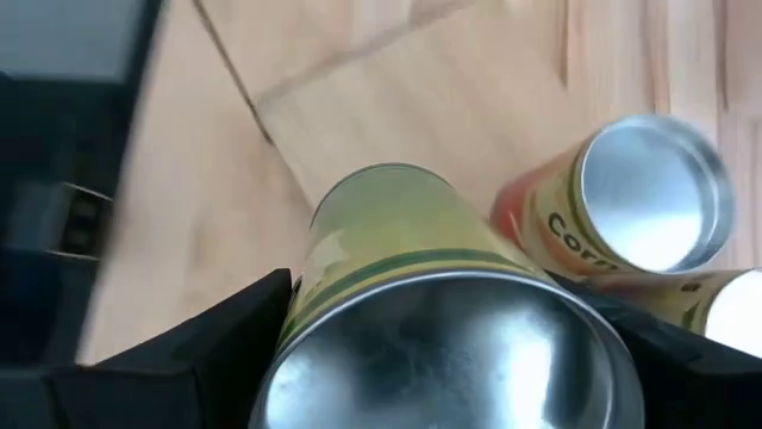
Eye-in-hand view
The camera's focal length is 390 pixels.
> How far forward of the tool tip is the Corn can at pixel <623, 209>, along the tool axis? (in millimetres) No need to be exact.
54 millimeters.
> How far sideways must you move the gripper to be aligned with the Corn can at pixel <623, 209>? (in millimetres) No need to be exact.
Right: 91 millimeters.
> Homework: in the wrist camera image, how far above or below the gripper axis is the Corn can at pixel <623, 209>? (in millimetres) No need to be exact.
Up: 3 millimeters.
